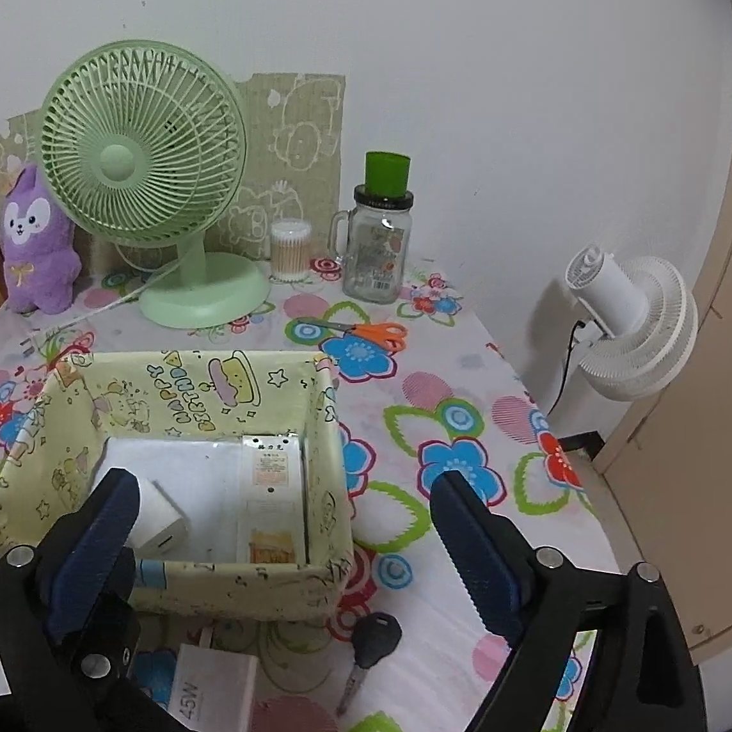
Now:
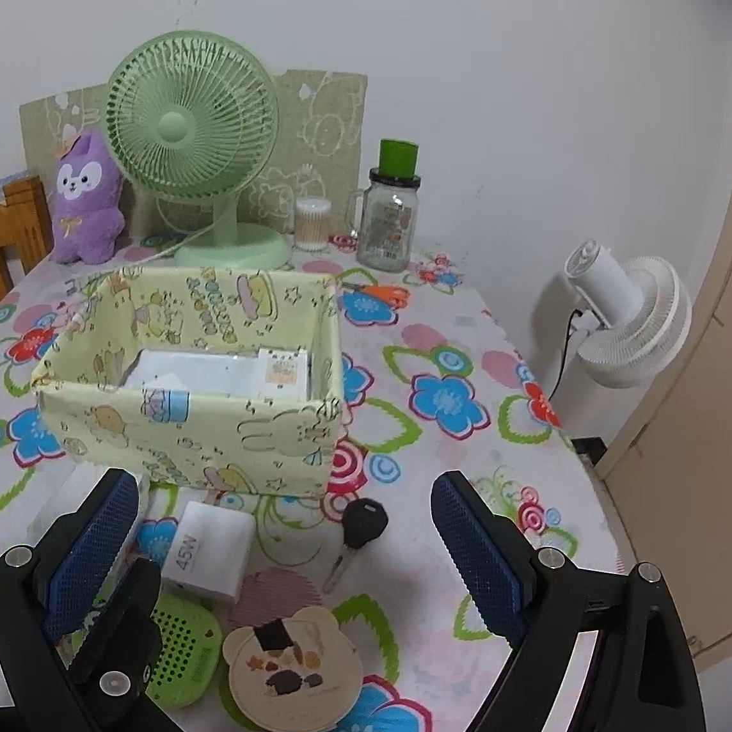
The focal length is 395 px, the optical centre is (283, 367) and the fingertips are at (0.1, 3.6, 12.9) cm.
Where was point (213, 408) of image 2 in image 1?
[196, 582]
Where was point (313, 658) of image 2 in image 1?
out of view
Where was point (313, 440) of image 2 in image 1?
[317, 594]
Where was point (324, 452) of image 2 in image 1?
[330, 598]
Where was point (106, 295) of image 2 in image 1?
[55, 394]
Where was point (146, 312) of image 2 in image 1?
[106, 402]
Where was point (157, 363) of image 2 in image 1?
[126, 455]
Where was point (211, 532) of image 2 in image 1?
[213, 681]
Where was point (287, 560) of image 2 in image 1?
[296, 687]
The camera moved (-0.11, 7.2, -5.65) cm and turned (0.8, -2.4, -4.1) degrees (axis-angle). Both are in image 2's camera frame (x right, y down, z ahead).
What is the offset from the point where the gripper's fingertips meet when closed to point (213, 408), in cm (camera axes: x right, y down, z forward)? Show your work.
In image 1: (196, 582)
Lens distortion: too large to triangulate
Depth ≈ 20.8 cm
Right of the camera = (x - centre x) · depth / focal length = (213 - 283) · 20.8 / 395 = -3.7 cm
Down from the camera = (y - centre y) · depth / focal length = (408 - 367) · 20.8 / 395 = 2.2 cm
From the fingertips = (right, down, depth) - fingertips = (-3.7, 2.2, 20.8) - (0.1, 3.6, 12.9) = (-3.8, -1.4, 7.9) cm
Would the fingertips close on that exact spot? no
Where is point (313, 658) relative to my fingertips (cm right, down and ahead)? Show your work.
In image 1: out of view, so can't triangulate
Depth ≈ 17.7 cm
Right of the camera ≈ 1.7 cm
Down from the camera ≈ 16.3 cm
From the fingertips = (right, down, depth) - fingertips = (1.7, 16.3, 17.7) - (0.1, 3.6, 12.9) = (1.6, 12.7, 4.8) cm
Would the fingertips close on that exact spot? no
